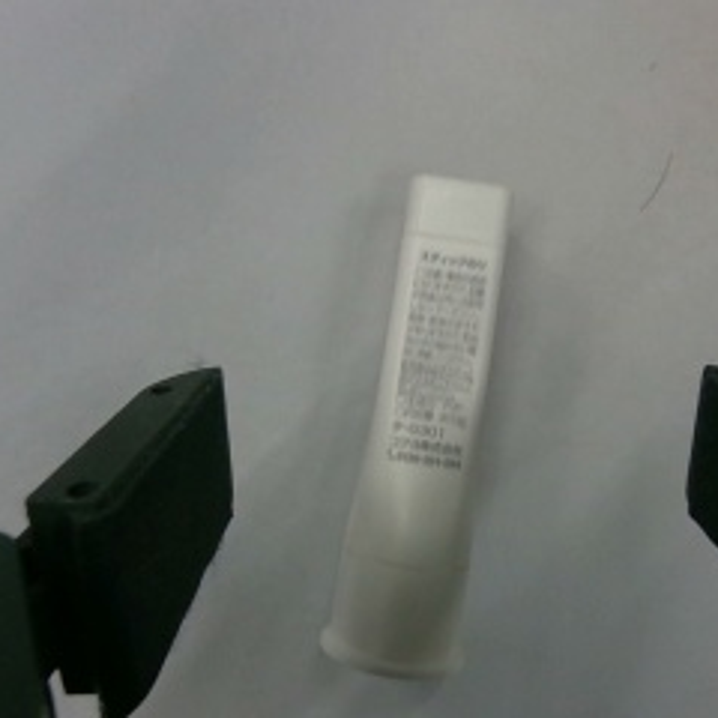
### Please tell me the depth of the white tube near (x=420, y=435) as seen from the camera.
11.5 cm

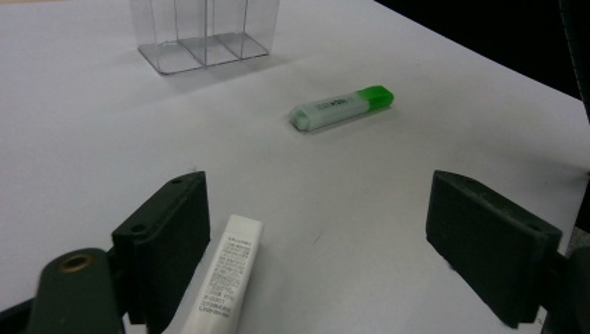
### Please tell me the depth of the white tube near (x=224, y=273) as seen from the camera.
14.0 cm

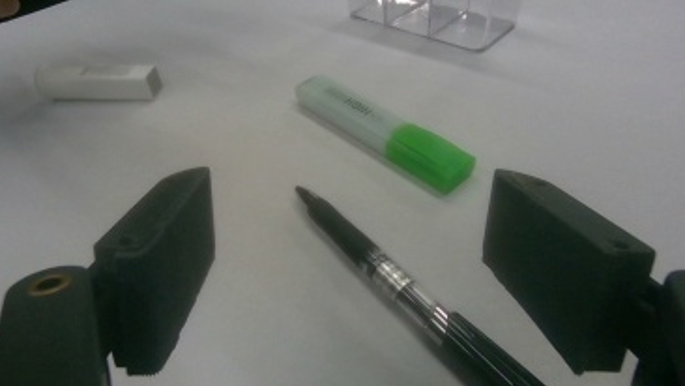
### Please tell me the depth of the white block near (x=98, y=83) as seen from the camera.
29.0 cm

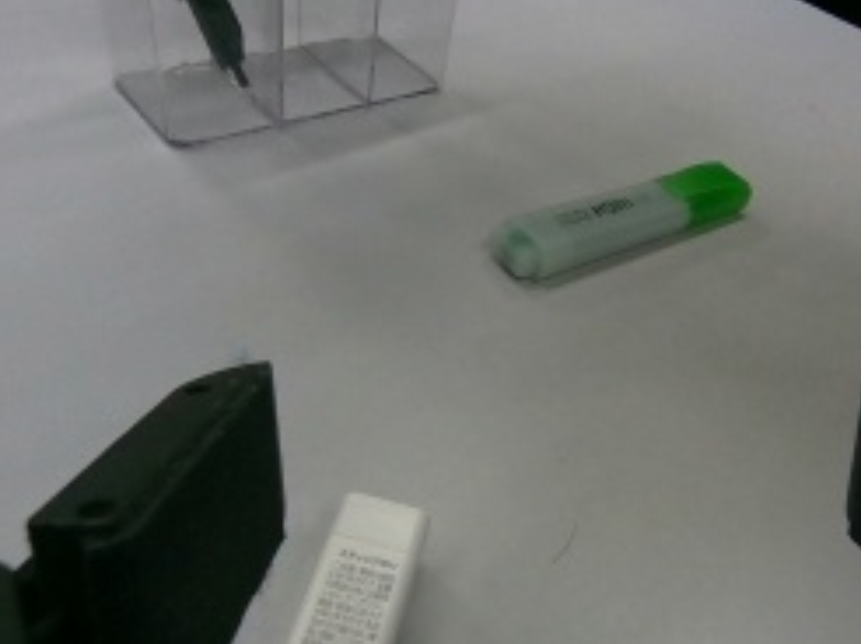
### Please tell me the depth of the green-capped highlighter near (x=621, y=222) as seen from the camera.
27.5 cm

